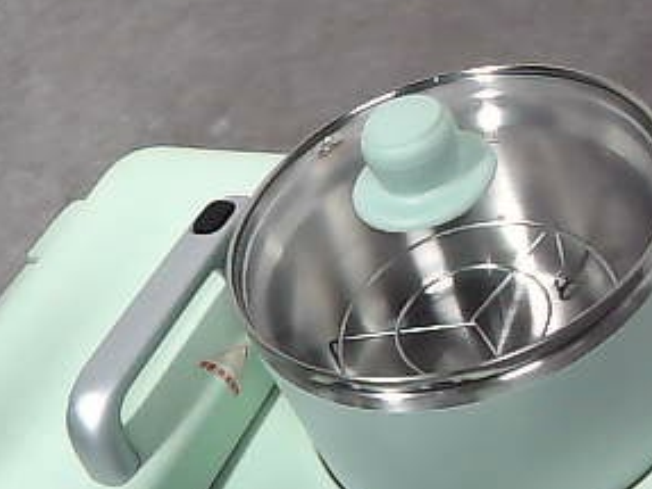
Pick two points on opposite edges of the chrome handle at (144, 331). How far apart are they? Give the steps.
Physical size ≈ 11.1 cm
Opposite edges: (86, 472), (187, 230)
Size in the image = √((187 - 86)² + (472 - 230)²) = 262 px
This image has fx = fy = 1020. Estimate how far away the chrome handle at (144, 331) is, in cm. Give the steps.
Distance = focal length · physical size / size in the image = 1020 · 11.1 / 262 = 43.2 cm
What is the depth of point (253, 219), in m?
0.39
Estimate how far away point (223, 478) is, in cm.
43.6
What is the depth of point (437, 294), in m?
0.40
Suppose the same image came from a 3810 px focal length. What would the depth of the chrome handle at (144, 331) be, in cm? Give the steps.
Distance = focal length · physical size / size in the image = 3810 · 11.1 / 262 = 161.4 cm
